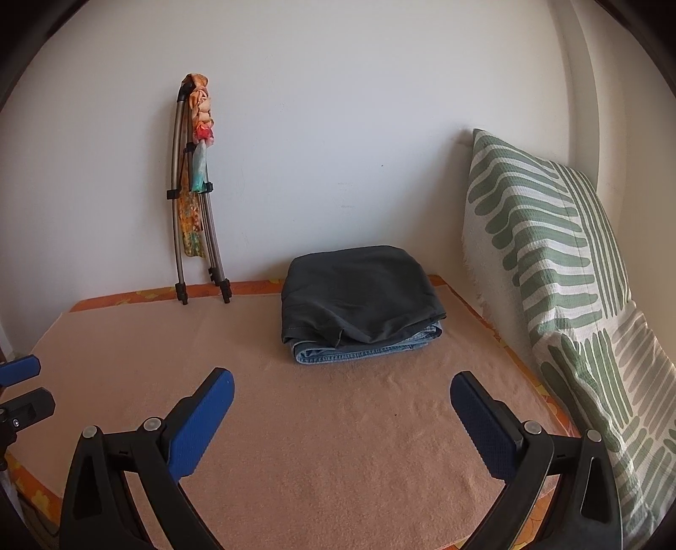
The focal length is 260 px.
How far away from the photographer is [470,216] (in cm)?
56.4

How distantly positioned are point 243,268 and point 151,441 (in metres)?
0.63

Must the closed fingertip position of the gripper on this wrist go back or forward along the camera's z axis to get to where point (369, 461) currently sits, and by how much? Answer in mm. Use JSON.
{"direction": "forward", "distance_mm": 127}

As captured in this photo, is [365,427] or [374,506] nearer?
[374,506]

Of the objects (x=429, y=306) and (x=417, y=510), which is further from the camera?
(x=429, y=306)

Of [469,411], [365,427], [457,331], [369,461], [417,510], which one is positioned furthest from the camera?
[457,331]

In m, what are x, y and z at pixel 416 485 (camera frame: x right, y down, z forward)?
(0.085, 0.215, 0.223)

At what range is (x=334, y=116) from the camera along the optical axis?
1.648 feet

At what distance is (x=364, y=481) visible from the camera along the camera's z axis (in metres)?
0.23

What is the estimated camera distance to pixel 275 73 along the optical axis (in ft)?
1.40

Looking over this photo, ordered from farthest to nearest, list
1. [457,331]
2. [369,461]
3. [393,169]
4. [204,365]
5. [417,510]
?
[393,169]
[457,331]
[204,365]
[369,461]
[417,510]

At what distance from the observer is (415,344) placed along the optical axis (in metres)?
0.44

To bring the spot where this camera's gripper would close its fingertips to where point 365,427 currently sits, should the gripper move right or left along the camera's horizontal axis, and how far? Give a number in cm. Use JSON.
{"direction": "right", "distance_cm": 3.1}

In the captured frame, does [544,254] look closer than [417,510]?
No

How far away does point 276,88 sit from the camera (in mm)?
447

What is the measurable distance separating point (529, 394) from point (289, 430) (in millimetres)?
381

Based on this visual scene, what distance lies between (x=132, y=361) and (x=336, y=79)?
734mm

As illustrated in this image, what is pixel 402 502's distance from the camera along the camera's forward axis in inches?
8.08

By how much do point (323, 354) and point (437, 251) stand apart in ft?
1.62

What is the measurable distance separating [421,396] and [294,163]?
0.54 metres

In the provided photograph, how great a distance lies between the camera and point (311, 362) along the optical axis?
1.302 feet

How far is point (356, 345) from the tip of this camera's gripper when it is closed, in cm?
24.1

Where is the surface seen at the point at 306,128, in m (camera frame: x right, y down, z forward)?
(-0.078, -0.374, 0.507)

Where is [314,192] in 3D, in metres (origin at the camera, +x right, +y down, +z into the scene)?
(-0.062, -0.238, 0.585)

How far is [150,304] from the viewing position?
1.759 feet

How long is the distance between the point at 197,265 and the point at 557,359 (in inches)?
33.33

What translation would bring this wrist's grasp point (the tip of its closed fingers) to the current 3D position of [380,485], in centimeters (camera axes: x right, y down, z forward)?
(4.3, 17.5, 9.8)
